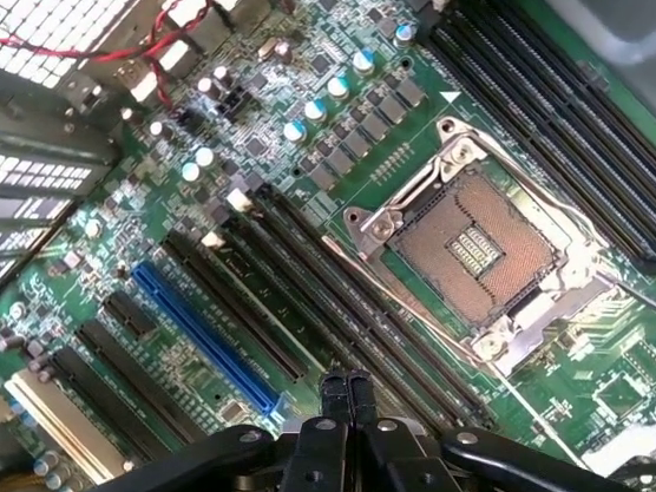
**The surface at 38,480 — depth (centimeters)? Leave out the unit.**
22.3

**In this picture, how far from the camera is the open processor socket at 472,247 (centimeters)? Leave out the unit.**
20.6

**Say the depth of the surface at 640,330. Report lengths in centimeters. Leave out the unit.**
20.4

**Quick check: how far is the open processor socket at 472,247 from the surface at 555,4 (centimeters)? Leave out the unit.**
10.6

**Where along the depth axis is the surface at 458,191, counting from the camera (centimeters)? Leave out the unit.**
20.3

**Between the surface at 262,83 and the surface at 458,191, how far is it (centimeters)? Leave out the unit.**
9.9

